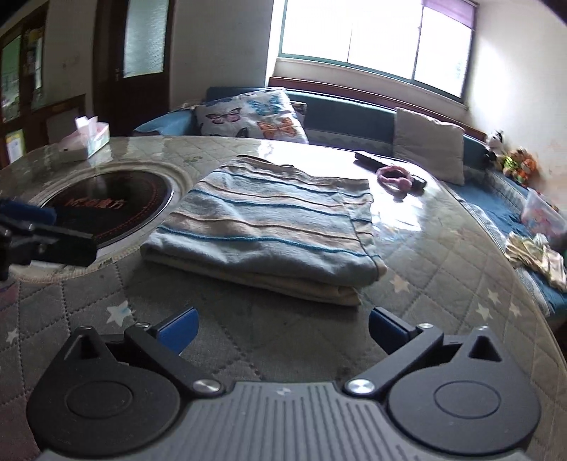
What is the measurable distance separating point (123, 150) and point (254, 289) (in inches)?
19.15

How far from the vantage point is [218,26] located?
56.20 inches

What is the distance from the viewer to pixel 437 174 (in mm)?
1610

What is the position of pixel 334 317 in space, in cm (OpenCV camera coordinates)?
(4.0, 5.5, 19.7)

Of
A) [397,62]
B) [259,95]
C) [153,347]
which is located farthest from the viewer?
[397,62]

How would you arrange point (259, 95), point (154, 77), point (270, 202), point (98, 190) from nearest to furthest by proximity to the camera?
point (270, 202) < point (98, 190) < point (259, 95) < point (154, 77)

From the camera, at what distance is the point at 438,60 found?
1913mm

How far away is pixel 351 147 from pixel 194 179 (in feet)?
5.388

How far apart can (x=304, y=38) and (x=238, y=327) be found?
278.8cm

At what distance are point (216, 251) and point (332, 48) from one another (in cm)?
273.4

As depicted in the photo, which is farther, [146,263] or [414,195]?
[414,195]

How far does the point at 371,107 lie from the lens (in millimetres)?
1630

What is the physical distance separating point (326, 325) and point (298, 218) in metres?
0.105

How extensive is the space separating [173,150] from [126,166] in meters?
0.106

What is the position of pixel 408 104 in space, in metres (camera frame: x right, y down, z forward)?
(1.159, -1.314, 1.994)

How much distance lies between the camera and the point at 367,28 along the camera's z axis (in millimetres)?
1859

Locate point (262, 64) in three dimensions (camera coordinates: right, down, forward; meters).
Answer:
(-0.151, -1.358, 1.632)

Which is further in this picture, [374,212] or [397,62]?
[397,62]

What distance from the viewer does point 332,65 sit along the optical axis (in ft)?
6.669

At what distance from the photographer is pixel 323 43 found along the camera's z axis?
2.020m

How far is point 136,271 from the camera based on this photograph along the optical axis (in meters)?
0.211

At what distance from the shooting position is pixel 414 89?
206.2 cm

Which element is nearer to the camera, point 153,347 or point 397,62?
point 153,347
